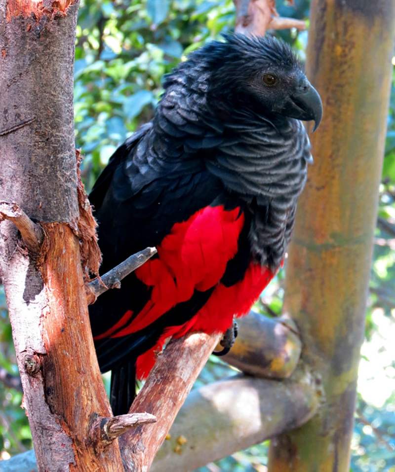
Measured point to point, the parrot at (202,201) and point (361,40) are 28.1 centimetres apart.
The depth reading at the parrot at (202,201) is 78.8 centimetres.
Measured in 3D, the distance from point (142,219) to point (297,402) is 31.7 centimetres.
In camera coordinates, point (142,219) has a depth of 80.1 centimetres.
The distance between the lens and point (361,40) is 92.2 centimetres.
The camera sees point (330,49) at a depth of 93.5 centimetres.
